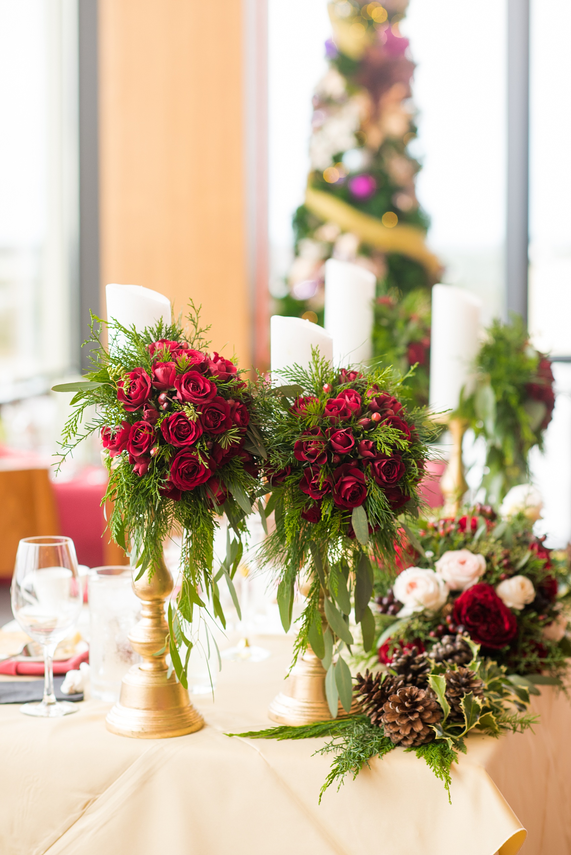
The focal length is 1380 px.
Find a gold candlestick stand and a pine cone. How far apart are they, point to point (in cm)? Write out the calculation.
Gold candlestick stand: at (150, 677), depth ≈ 141.4 cm
Pine cone: at (410, 716), depth ≈ 135.3 cm
Gap across the image ≈ 26.2 cm
Depth gap = 141.4 − 135.3 = 6.1 cm
Total distance = √(gap across the image² + depth gap²) = √(26.2² + 6.1²) = 26.9 cm
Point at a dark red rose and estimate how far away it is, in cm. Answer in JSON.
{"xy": [484, 616], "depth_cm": 156.7}
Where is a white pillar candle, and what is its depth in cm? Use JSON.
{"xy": [452, 344], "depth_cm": 201.7}
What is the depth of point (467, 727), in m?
1.350
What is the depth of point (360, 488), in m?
1.344
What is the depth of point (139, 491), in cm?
134.1
